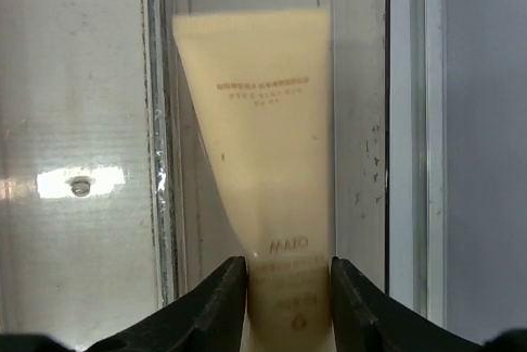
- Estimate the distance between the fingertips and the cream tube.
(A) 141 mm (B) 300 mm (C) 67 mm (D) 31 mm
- C
